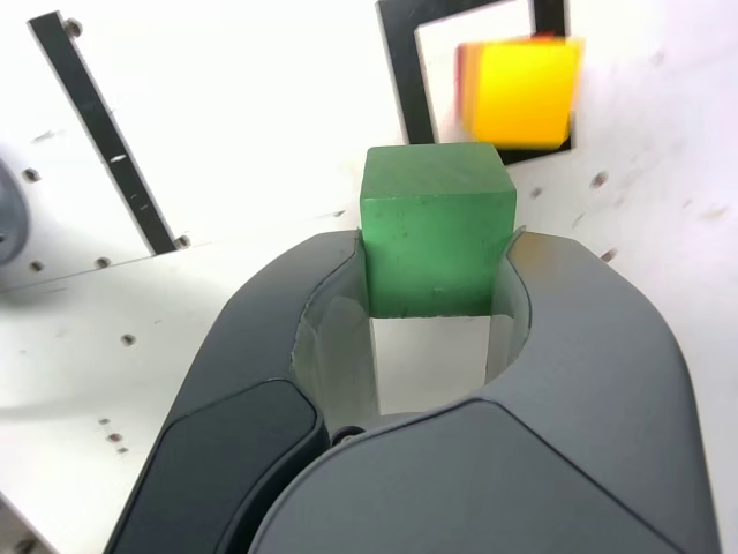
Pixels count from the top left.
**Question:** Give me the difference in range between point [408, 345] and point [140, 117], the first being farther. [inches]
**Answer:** 2.8 in

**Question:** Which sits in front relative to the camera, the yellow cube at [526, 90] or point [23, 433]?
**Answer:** the yellow cube at [526, 90]

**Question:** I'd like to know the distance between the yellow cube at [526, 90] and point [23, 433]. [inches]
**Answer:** 19.4 in

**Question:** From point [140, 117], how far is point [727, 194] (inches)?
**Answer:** 14.4 in

